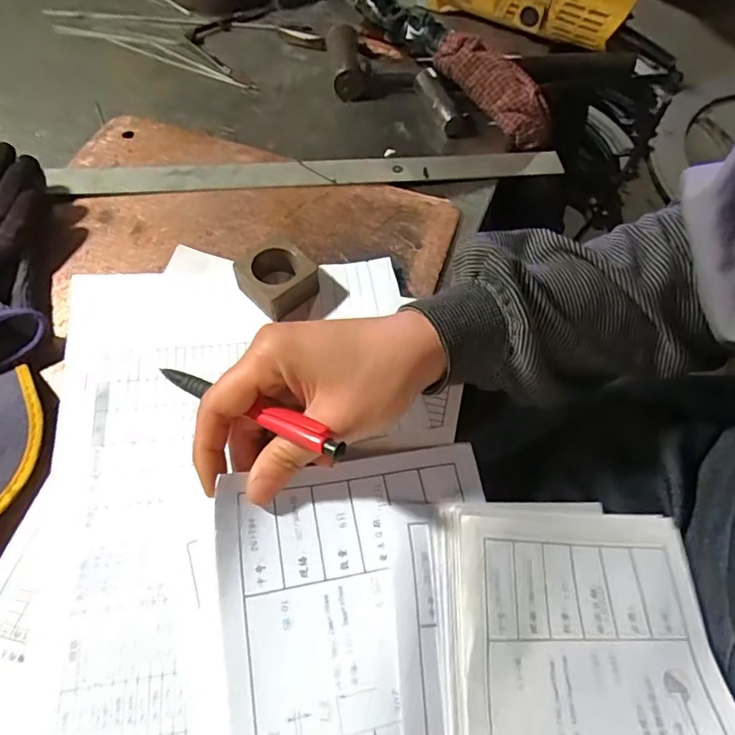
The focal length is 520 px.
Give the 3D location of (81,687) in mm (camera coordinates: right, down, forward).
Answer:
(-127, 142, 230)

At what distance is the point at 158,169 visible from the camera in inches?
16.17

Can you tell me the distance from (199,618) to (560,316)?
232 mm

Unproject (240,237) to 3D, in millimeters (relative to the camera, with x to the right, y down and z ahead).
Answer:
(-94, -96, 382)

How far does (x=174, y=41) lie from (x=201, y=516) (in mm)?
474

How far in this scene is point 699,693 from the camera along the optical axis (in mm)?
263

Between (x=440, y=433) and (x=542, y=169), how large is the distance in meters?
0.263

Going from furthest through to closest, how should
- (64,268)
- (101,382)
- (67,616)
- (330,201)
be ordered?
(330,201), (64,268), (101,382), (67,616)

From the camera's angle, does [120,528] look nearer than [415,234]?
Yes

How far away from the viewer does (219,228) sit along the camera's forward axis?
0.386m

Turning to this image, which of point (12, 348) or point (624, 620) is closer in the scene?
point (624, 620)

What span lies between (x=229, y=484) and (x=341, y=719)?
0.115m

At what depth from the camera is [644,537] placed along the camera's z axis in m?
0.305

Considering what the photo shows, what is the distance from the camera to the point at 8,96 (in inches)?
18.03

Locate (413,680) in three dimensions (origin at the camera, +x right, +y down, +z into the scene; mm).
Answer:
(21, 144, 237)

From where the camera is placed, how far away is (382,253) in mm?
383

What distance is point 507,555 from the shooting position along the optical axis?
271 millimetres

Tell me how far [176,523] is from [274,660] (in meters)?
0.086

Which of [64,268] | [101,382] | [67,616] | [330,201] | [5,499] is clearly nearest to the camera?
[67,616]

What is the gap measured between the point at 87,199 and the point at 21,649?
0.304m

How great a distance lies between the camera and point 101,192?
1.301 ft

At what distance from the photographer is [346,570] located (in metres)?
0.255

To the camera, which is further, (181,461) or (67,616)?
(181,461)
